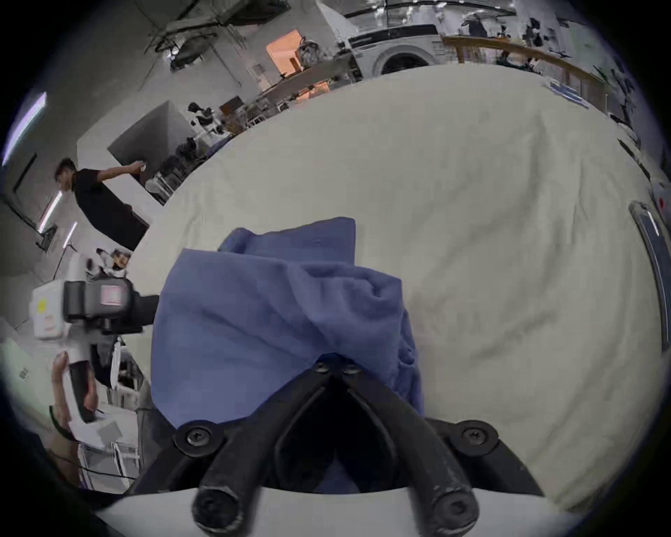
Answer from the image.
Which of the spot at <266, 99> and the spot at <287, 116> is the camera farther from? The spot at <266, 99> is further away.
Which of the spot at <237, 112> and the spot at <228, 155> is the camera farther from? The spot at <237, 112> is further away.
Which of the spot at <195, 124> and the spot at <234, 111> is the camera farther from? The spot at <234, 111> is further away.
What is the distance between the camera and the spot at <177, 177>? Approximately 3.42 m.
